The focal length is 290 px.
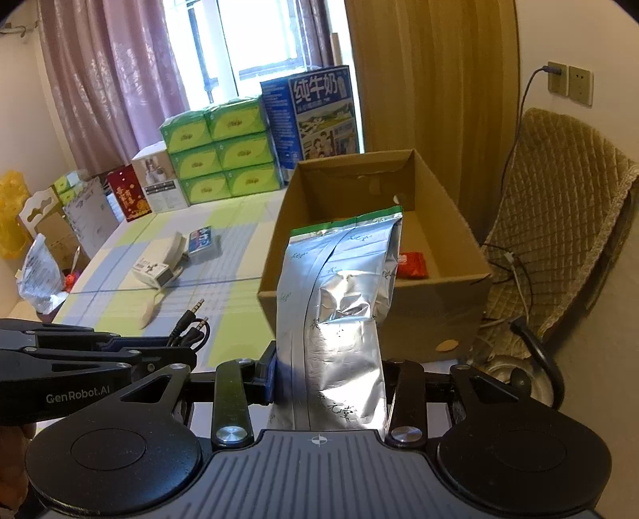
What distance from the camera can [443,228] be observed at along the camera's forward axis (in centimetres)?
37.1

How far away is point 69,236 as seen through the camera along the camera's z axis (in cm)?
102.0

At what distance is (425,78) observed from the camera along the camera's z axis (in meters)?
0.627

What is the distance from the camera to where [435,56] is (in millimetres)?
584

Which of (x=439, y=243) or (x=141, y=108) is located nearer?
(x=439, y=243)

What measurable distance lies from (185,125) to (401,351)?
2.168ft

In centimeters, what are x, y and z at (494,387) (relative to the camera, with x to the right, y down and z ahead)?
(5.1, 3.2, 7.2)

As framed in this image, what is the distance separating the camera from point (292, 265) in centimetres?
14.6

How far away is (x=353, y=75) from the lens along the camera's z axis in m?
0.651

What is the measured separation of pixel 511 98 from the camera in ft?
2.065

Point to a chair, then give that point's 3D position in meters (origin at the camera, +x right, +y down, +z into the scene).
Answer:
[559, 223], at (0.559, -0.122, 0.519)

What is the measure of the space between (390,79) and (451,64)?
0.181 m

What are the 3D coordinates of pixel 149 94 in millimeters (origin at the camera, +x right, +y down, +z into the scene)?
(-959, -1030, 1262)

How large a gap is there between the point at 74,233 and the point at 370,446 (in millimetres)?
1503

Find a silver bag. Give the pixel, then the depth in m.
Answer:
[339,303], 0.112 m

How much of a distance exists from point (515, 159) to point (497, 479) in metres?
0.880

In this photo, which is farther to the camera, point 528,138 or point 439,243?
point 528,138

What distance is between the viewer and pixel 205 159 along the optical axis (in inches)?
26.04

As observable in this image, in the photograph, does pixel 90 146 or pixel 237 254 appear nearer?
pixel 237 254
